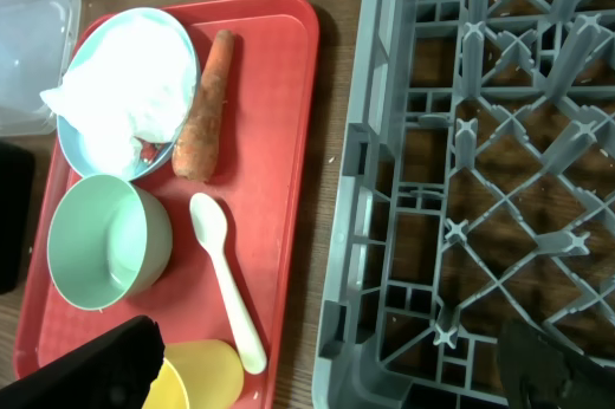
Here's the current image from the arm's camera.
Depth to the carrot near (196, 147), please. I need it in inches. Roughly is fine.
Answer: Around 13 inches.
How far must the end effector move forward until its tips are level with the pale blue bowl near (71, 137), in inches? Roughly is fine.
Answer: Around 13 inches.
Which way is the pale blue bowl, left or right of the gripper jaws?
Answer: Left.
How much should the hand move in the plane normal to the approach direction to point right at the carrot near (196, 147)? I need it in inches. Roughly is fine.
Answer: Left 4 inches and down 1 inch.
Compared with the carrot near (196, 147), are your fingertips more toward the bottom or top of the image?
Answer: The fingertips are nearer the bottom of the image than the carrot near (196, 147).
